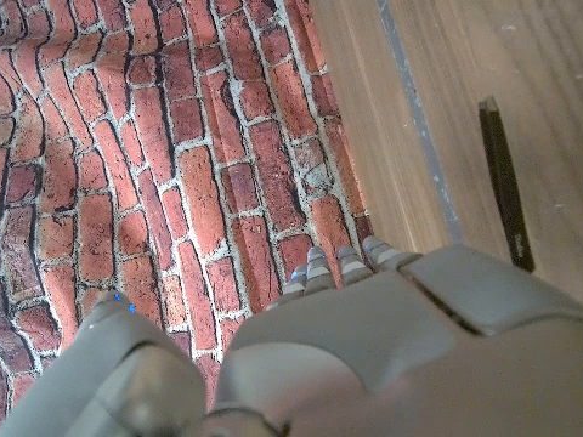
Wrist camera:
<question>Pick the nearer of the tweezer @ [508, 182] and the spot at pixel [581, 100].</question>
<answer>The spot at pixel [581, 100].</answer>
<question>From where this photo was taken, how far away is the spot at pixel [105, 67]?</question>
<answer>543mm.</answer>
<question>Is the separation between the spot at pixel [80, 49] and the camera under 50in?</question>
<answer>Yes.</answer>
